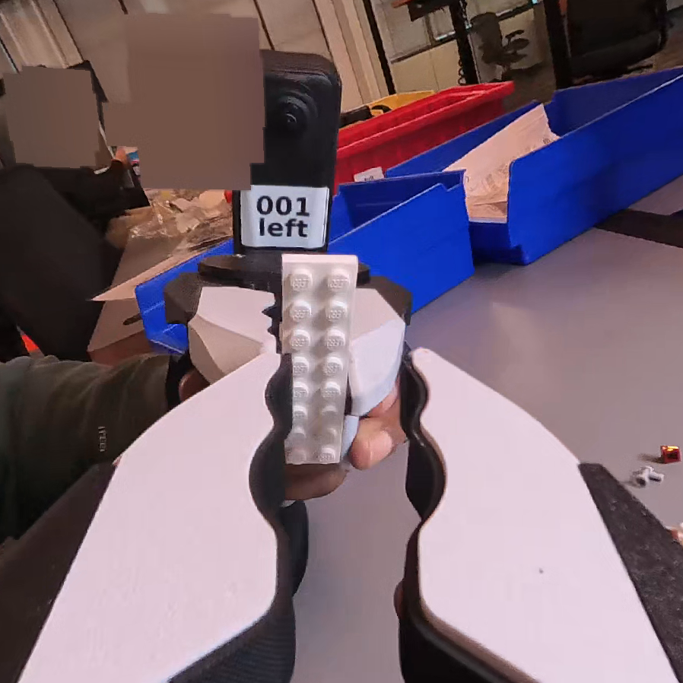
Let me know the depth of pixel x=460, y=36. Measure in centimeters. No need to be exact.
About 403cm from the camera.
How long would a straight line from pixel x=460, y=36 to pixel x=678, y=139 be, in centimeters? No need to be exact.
Best guess: 378cm.
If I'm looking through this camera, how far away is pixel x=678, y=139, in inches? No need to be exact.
Around 26in.
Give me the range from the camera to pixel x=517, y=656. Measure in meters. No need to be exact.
0.06m.
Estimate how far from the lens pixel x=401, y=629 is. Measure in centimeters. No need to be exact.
Depth: 8cm.
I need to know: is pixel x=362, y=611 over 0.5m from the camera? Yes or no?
No
